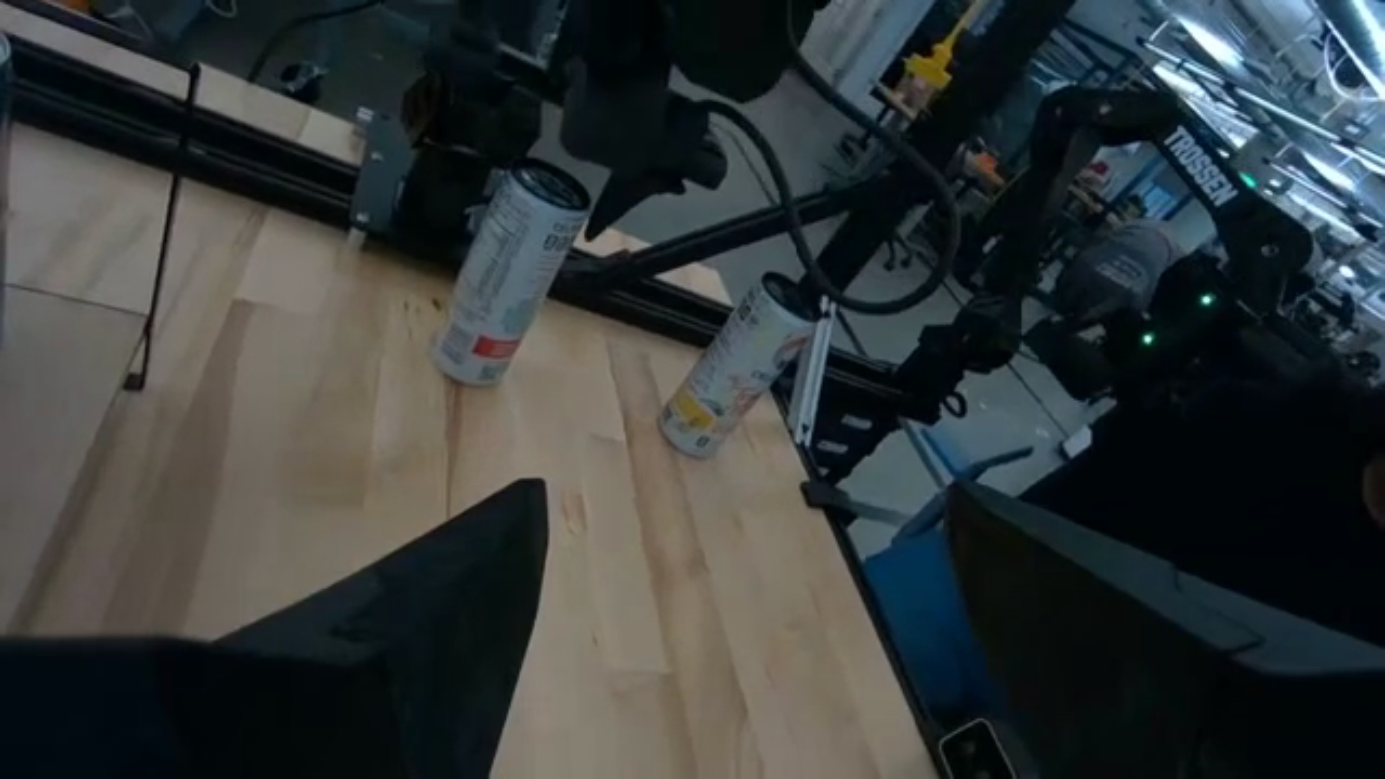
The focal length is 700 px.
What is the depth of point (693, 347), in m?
0.722
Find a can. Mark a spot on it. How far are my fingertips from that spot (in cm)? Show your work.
Where the fingertips would meet: at (762, 519), depth ≈ 11.0 cm
Can: at (542, 204), depth ≈ 41.7 cm
Forward = object depth - fingertip depth = 41.7 - 11.0 = 30.7 cm
Right of the fingertips ≈ -10.2 cm
Down from the fingertips ≈ -13.4 cm
Total distance = sqrt(forward^2 + right^2 + down^2) = sqrt(30.7^2 + (-10.2)^2 + (-13.4)^2) = 35.0 cm
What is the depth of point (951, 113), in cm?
60.2
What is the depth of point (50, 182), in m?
0.432
